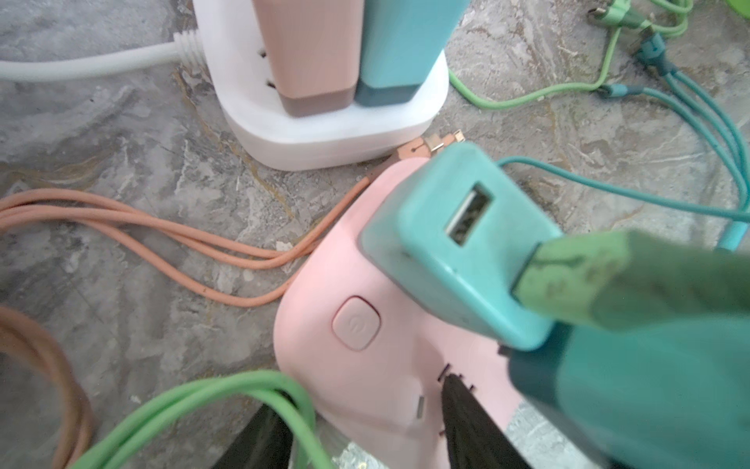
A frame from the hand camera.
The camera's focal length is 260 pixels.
From the camera's view, which side of the green plug near (615, 280) should you push, right or left, to slide it toward the teal plug near (451, 237)?
Right.
Suppose the teal plug near (451, 237) gets carried past the green plug near (615, 280) to its far side. Would it go right or left across the image?
Right.
